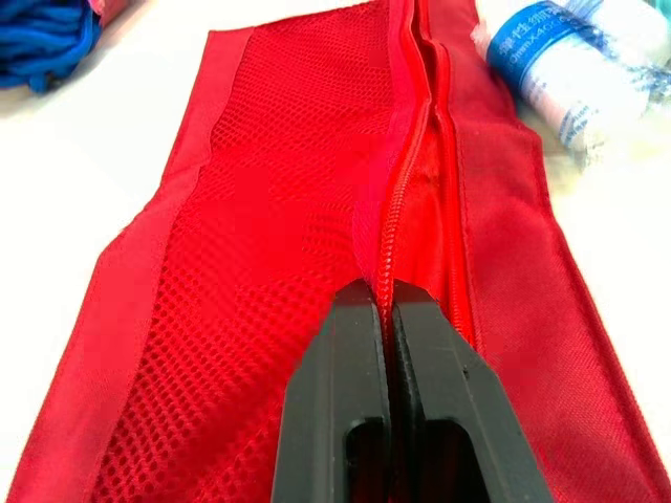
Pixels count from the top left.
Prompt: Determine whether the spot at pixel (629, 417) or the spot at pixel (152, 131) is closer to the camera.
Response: the spot at pixel (629, 417)

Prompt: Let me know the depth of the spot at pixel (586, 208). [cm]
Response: around 14.2 cm

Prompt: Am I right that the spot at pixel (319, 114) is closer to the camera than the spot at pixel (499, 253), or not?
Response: no

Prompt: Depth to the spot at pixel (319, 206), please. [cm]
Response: around 14.6 cm

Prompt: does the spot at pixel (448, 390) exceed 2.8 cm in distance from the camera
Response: yes

